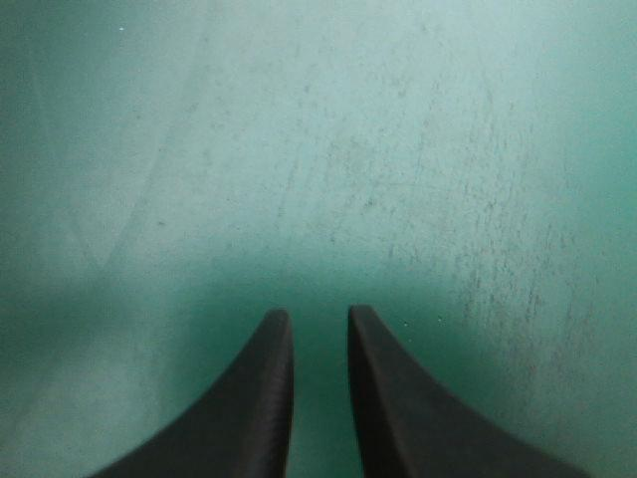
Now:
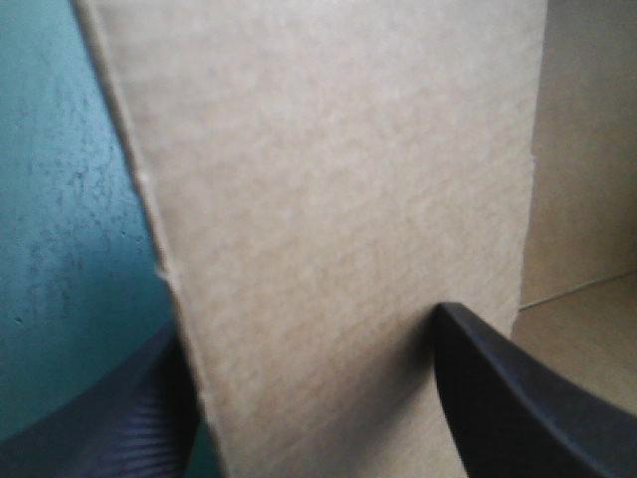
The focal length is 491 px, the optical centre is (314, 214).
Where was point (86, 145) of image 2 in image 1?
[498, 192]
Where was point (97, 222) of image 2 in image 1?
[492, 261]
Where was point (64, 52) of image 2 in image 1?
[500, 106]
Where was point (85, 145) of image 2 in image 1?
[497, 192]
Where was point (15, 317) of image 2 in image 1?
[437, 324]
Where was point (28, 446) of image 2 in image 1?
on the gripper
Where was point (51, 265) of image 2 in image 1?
[463, 288]
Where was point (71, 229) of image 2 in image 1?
[478, 261]
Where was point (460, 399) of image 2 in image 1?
on the gripper
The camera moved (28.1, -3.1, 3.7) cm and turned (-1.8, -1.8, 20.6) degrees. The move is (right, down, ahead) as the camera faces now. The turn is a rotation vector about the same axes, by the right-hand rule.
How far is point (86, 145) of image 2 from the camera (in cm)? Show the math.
Match in image 1: (498, 192)
Lens distortion: small
With the camera's turn undone = (498, 192) rotated by (1.8, 1.8, -20.6) degrees = (494, 109)
Disparity in x = 494 - 86 = 408 px
Pixels from centre = 494 - 314 = 180 px
Depth = (focal length * move right - pixels from centre * move ahead) / disparity = (491 * 28.1 - 180 * 3.7) / 408 = (13797.1 - 666) / 408 = 13131.1 / 408 = 32.2 cm
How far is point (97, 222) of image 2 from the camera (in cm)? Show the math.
Match in image 1: (492, 261)
Lens distortion: small
With the camera's turn undone = (492, 261) rotated by (1.8, 1.8, -20.6) degrees = (512, 177)
Disparity in x = 512 - 97 = 415 px
Pixels from centre = 512 - 314 = 198 px
Depth = (focal length * move right - pixels from centre * move ahead) / disparity = (491 * 28.1 - 198 * 3.7) / 415 = (13797.1 - 732.6) / 415 = 13064.5 / 415 = 31.5 cm
